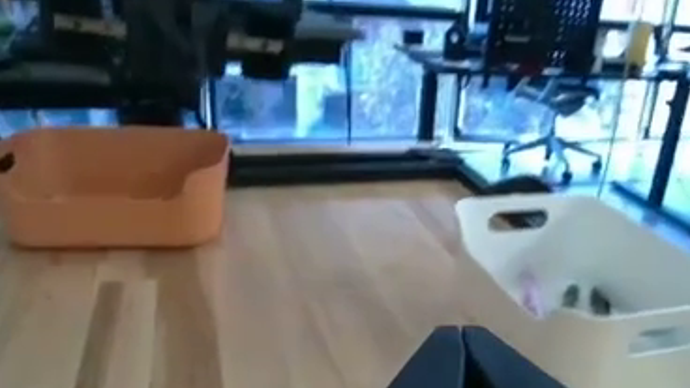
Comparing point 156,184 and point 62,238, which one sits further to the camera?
point 156,184

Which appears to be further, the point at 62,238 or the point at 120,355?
the point at 62,238

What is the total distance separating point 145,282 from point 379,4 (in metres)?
3.404

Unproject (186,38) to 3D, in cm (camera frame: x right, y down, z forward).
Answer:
(-12.0, -11.8, 49.2)

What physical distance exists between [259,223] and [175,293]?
0.160m

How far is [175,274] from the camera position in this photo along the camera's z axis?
1.742 feet

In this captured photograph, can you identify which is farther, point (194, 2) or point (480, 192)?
point (480, 192)

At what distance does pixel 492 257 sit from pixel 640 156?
4.040 meters

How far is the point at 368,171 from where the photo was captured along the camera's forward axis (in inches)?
31.08

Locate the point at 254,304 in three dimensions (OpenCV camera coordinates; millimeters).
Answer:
(-71, 88, 486)

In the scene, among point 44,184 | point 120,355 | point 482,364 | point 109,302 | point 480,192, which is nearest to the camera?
point 482,364

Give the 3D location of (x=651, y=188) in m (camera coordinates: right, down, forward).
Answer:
(1.795, -0.036, 3.407)

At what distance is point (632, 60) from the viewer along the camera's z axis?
2830 millimetres

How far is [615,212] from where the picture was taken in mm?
493

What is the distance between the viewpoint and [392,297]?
506mm

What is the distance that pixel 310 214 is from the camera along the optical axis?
0.676 m

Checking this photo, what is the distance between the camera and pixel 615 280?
0.486 meters

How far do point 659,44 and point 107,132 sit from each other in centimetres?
360.2

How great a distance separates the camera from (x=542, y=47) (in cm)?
251.4

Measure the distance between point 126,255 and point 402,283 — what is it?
248mm

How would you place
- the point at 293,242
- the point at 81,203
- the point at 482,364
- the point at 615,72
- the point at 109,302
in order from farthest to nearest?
the point at 615,72 → the point at 293,242 → the point at 81,203 → the point at 109,302 → the point at 482,364

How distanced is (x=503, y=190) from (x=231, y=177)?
324 millimetres

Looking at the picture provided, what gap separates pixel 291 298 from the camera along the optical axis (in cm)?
49.8
